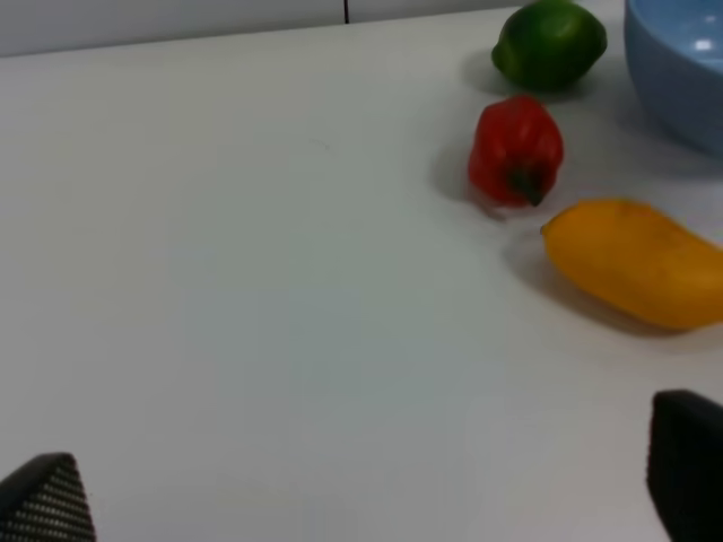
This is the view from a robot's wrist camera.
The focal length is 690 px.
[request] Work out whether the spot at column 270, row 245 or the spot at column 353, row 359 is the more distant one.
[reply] spot at column 270, row 245
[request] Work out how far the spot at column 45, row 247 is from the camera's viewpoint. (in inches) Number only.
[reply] 16.4
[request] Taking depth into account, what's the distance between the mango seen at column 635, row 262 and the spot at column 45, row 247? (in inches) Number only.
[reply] 13.0
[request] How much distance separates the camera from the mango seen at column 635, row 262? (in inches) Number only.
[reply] 13.1
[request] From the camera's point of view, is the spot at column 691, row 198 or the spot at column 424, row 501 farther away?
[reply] spot at column 691, row 198
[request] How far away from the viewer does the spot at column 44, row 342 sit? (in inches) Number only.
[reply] 14.5
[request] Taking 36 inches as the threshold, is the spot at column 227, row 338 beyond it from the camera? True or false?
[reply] false
